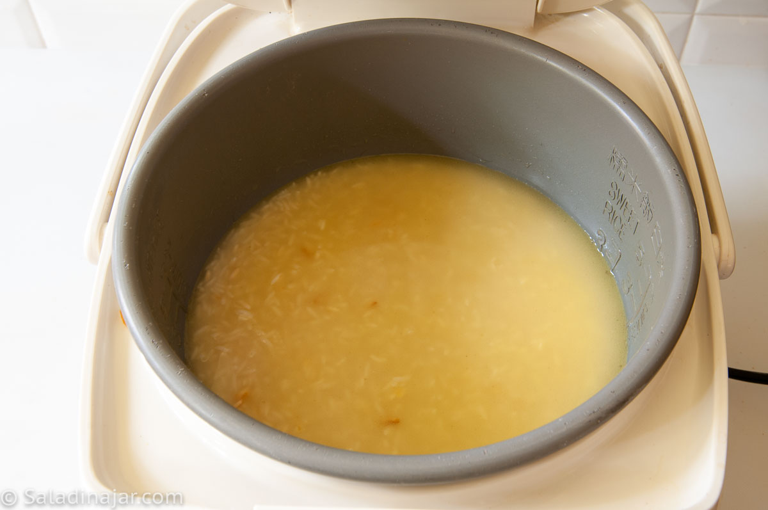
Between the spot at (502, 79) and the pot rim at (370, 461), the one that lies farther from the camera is the spot at (502, 79).
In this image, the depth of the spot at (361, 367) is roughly 0.47 m.
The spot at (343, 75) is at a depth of 0.50 m.
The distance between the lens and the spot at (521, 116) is 0.50 m.
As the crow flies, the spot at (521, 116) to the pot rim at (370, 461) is 0.20 m.
